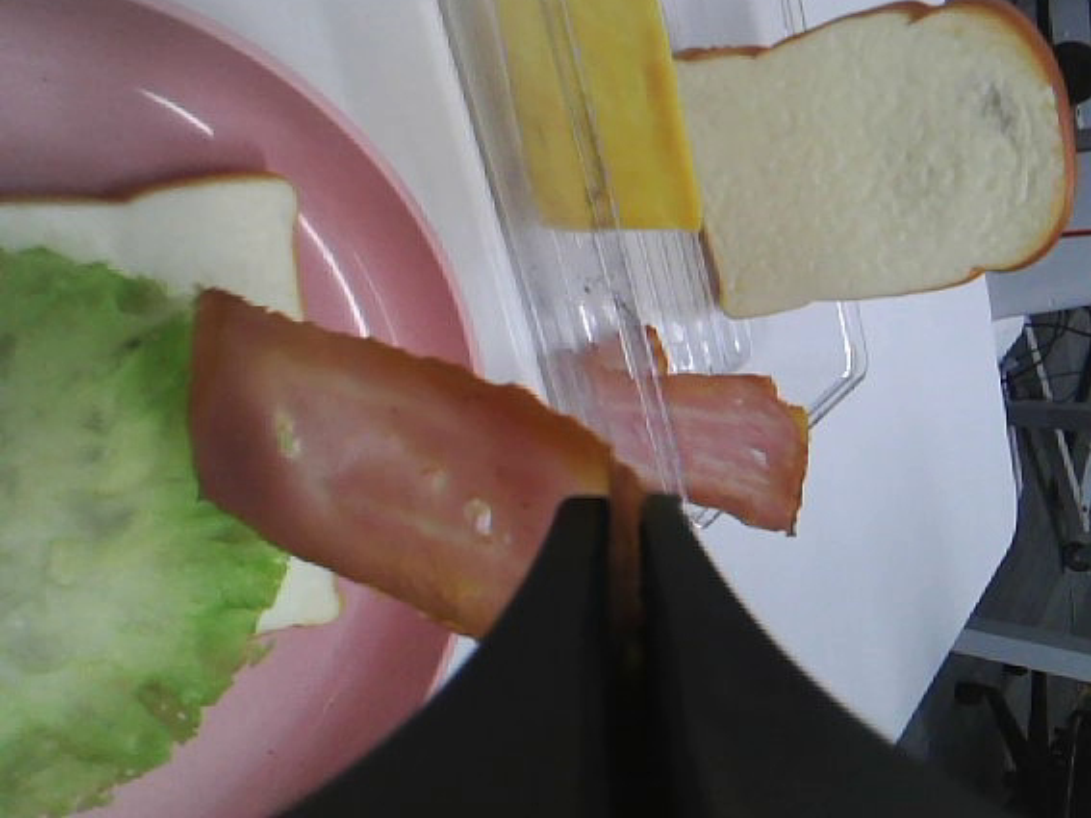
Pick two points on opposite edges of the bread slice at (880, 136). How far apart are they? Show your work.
True size ≈ 9.9 cm
Edge pixels: (859, 14), (908, 291)
Size in the image = √((908 − 859)² + (291 − 14)²) = 281 px
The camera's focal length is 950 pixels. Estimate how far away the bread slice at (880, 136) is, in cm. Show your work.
Distance = focal length × true size ÷ size in the image = 950 × 9.9 ÷ 281 = 33.5 cm
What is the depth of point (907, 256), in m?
0.343
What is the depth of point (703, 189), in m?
0.371
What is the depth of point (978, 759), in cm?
260.7
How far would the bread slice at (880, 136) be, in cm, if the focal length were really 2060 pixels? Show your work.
Distance = focal length × true size ÷ size in the image = 2060 × 9.9 ÷ 281 = 72.6 cm
